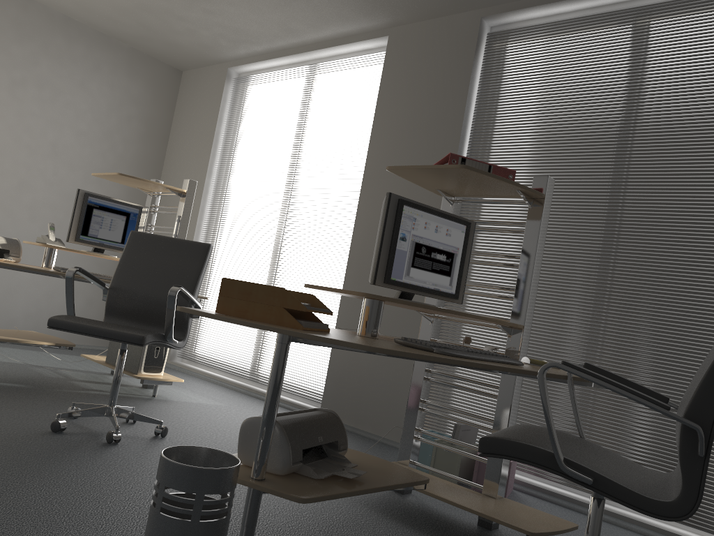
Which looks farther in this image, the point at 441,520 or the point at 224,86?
the point at 224,86

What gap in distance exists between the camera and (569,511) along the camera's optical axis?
3194 millimetres

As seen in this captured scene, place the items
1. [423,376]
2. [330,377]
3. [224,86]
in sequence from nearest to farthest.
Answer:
[423,376]
[330,377]
[224,86]

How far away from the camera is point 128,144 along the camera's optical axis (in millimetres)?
6177

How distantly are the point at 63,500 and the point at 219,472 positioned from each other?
93 cm

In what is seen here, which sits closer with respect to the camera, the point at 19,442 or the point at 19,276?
the point at 19,442

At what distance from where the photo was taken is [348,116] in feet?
16.3

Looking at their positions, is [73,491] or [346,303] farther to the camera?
[346,303]

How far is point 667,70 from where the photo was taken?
3.41 meters

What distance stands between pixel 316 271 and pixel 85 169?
2.58 meters

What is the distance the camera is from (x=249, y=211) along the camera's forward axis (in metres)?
5.73

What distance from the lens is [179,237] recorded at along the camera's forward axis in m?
4.56

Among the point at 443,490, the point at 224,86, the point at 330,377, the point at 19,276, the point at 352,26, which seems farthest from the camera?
the point at 224,86

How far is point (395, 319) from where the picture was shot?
13.9ft

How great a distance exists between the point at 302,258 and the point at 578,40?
2.54 metres

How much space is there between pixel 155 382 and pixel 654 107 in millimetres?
3537

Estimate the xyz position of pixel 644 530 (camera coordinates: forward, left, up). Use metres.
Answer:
(3.02, -1.40, -1.28)

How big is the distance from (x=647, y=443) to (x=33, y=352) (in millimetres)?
4653

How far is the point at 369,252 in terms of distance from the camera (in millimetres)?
4471

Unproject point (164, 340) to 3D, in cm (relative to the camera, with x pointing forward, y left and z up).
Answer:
(307, 96, -36)

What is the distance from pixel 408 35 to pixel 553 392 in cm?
275

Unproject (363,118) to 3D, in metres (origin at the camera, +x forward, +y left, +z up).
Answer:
(4.82, -0.05, 1.16)

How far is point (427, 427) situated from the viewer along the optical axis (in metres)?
4.00
